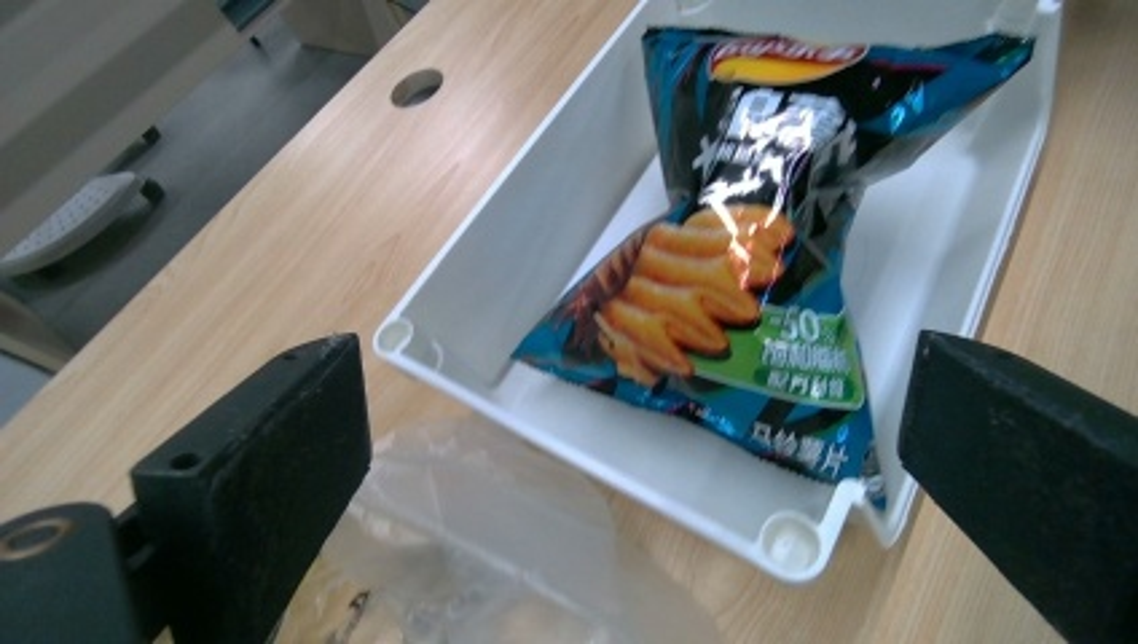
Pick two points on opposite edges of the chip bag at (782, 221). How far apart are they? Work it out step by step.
True size ≈ 15.5 cm
Edges: (700, 425), (853, 46)
Size in the image = √((853 - 700)² + (425 - 46)²) = 409 px
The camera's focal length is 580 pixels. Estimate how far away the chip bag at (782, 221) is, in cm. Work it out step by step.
Depth = focal length · true size / size in the image = 580 · 15.5 / 409 = 22.0 cm
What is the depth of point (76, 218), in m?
1.515
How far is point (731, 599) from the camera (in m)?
0.230
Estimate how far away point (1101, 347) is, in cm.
24.2
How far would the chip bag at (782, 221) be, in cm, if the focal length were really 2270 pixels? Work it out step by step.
Depth = focal length · true size / size in the image = 2270 · 15.5 / 409 = 86.0 cm
